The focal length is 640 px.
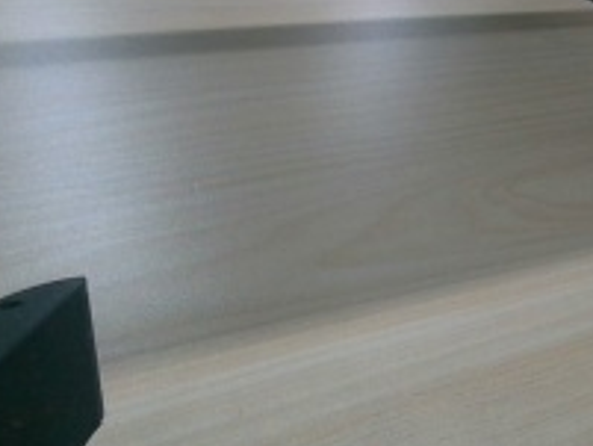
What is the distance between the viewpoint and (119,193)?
0.300 metres

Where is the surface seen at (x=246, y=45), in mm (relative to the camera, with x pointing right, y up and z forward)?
(-34, 125, 462)

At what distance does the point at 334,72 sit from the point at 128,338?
0.866 feet

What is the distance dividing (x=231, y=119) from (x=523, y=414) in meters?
0.231

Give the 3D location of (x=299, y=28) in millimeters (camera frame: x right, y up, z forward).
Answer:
(3, 150, 500)

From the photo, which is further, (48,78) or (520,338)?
(48,78)

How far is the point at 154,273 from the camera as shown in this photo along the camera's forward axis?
0.256 metres

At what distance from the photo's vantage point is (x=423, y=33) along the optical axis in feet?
1.670

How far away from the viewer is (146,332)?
0.751 ft

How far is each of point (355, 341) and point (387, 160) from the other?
0.135 metres

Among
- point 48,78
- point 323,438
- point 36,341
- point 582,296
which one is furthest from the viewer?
point 48,78

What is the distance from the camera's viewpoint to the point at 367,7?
555 millimetres

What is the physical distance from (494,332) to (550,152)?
0.165 metres

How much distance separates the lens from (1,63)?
40.9 cm

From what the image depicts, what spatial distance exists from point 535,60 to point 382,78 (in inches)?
5.36

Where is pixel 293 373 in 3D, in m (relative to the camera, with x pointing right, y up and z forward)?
(-0.001, -0.051, 0.216)

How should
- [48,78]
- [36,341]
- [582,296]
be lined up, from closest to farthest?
[36,341] → [582,296] → [48,78]

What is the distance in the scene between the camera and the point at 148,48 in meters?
0.446

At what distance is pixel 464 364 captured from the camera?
0.729 ft

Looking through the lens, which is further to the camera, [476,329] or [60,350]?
[476,329]

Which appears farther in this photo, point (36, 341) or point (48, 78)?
point (48, 78)

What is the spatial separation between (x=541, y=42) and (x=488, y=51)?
0.200 feet

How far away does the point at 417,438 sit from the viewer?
196 mm
